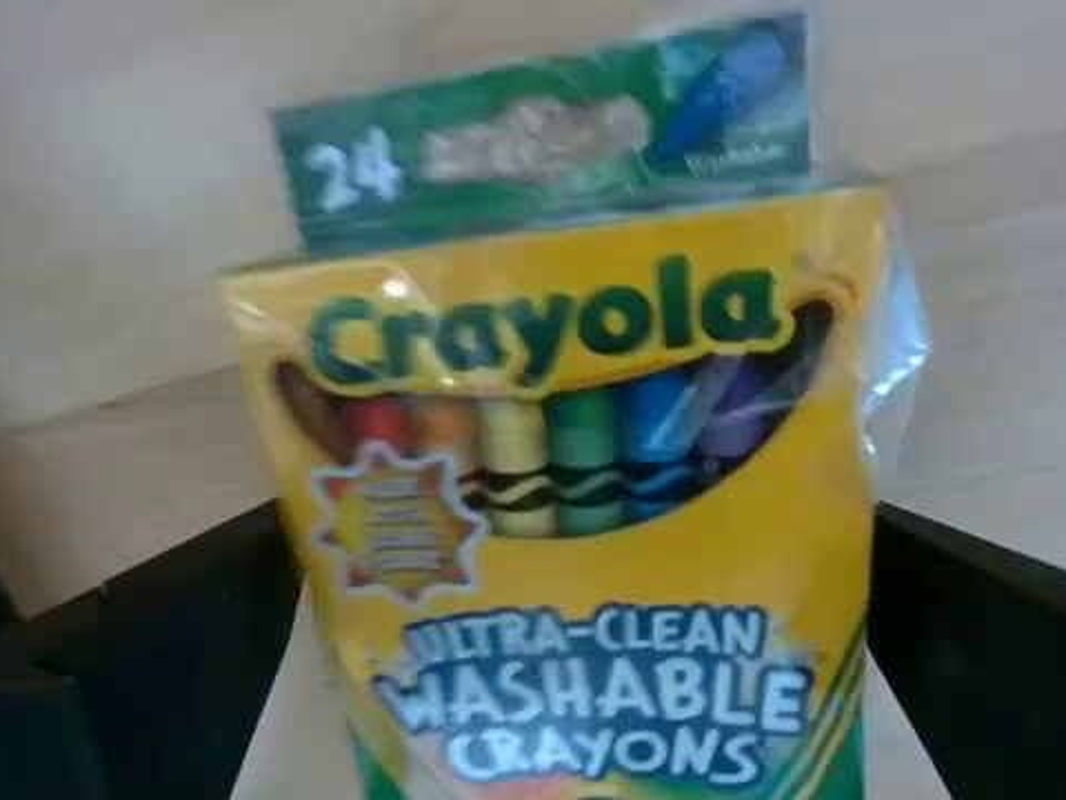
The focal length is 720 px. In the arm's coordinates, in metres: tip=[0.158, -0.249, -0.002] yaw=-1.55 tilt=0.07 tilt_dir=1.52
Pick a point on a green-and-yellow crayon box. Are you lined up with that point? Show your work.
Green-and-yellow crayon box: pixel (560, 403)
Where the gripper would land: (561, 532)
Gap right in the image ≈ -0.001 m
Gap up in the image ≈ 0.029 m
Image right, in the arm's axes = (cos(yaw), sin(yaw)) = (cos(-1.55), sin(-1.55)) = (0.021, -1.000)
Image up, in the arm's axes = (-sin(yaw), cos(yaw)) = (1.000, 0.021)
Move = gap right × image right + gap up × image up = -0.001 × (0.021, -1.000) + 0.029 × (1.000, 0.021) = (0.029, 0.002) m
Target = tip + move = (0.158, -0.249) + (0.029, 0.002) = (0.187, -0.247) m
Distance to move = √(0.029² + 0.002²) = 0.029 m
Lined up (within 0.02 m)? 0.029 ≥ 0.02, so no
